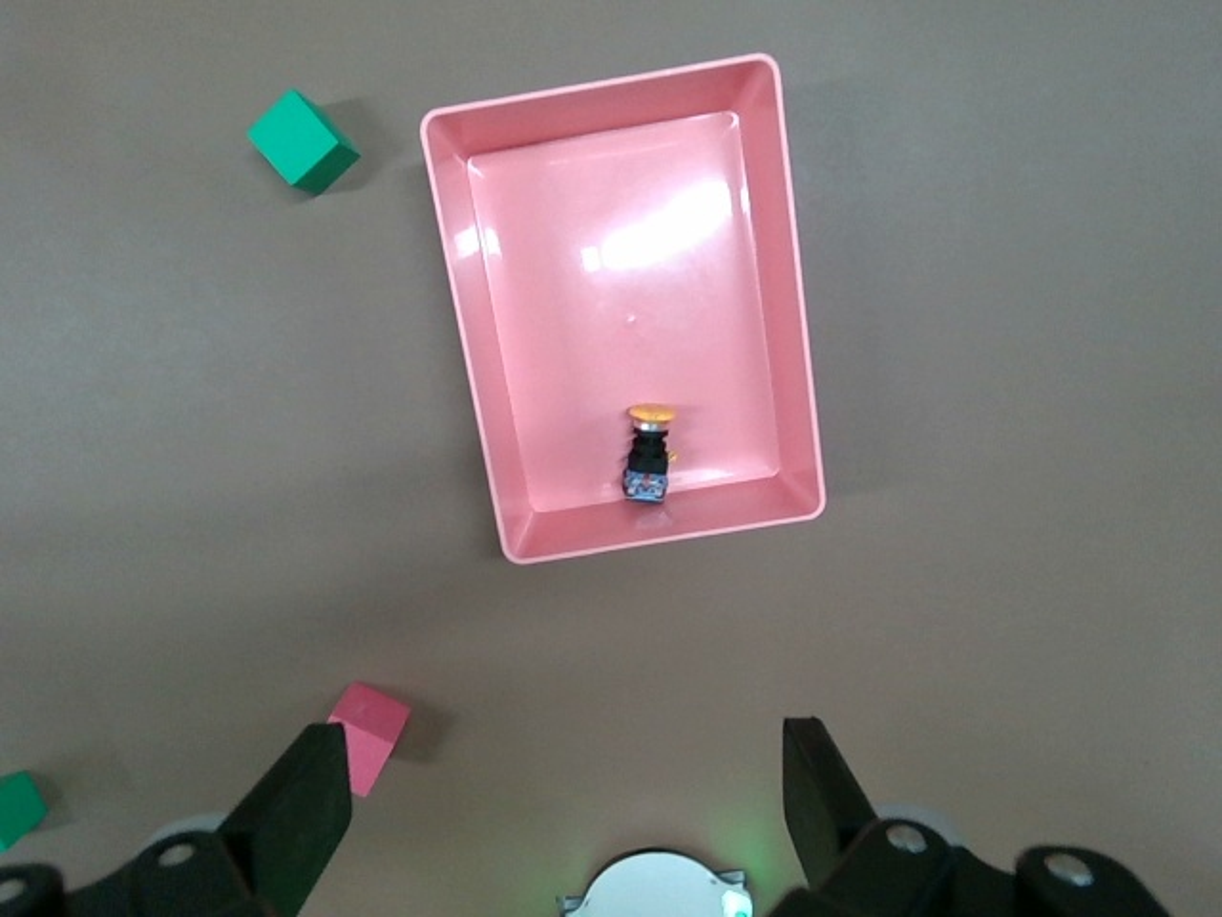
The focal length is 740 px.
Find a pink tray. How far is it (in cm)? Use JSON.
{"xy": [617, 211], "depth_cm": 58.9}
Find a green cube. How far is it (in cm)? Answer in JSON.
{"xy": [294, 134], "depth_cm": 53.1}
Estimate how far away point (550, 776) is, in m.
0.703
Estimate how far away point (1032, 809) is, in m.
0.712
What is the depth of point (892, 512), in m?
0.646
